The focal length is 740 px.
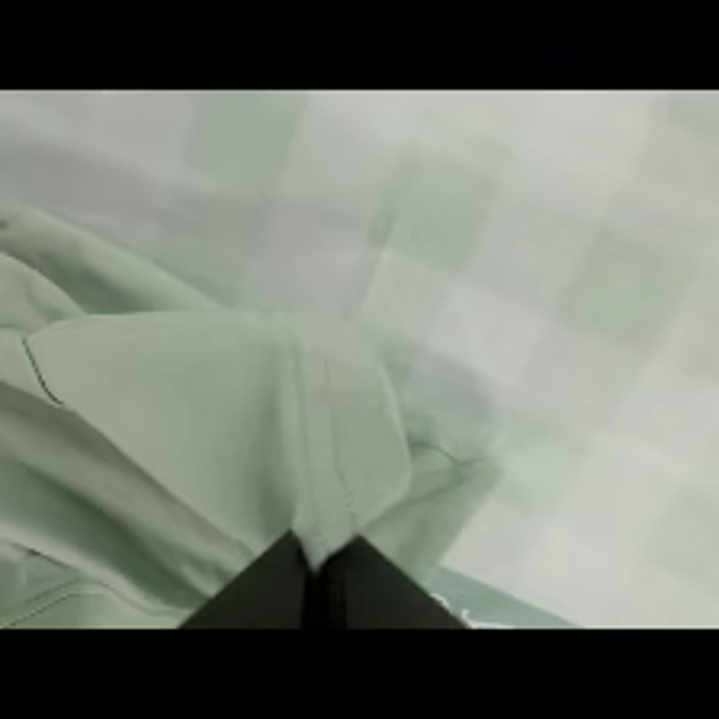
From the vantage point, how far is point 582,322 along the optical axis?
0.292 m

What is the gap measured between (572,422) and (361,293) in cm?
10.2

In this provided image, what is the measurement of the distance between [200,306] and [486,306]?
0.117 m

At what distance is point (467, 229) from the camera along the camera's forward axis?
0.945 ft

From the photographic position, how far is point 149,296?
0.309 metres

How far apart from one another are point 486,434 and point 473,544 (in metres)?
0.053

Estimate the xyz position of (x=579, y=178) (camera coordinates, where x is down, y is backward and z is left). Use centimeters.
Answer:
(-8.3, -27.6, -10.0)

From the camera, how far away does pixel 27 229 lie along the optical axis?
31.0 centimetres

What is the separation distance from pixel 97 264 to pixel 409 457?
6.11 inches

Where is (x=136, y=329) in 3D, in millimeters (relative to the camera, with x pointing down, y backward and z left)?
(-29, -303, 72)

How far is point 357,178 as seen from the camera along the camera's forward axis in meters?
0.289

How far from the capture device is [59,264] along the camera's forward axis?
311 mm

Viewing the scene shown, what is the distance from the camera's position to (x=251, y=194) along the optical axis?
0.298 m

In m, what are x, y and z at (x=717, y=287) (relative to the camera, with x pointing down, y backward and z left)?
(-0.043, -0.280, -0.153)

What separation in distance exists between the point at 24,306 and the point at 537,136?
216 millimetres

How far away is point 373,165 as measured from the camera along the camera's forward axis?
28.7cm

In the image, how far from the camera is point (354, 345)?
0.308 metres

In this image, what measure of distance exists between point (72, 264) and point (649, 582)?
283 mm
